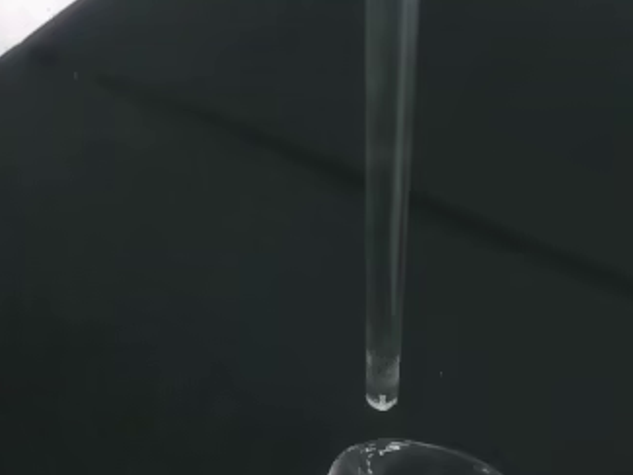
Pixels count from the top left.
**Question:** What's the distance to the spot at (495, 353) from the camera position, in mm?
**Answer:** Roughly 521 mm.

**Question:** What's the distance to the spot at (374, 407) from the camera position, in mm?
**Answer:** Roughly 494 mm.

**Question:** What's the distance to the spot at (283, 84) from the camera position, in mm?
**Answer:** Roughly 646 mm.

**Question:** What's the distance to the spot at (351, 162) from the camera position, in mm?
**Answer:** Roughly 604 mm.

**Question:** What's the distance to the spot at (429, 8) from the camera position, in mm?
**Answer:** Roughly 709 mm.

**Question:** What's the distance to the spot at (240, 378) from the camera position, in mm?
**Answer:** Roughly 498 mm.

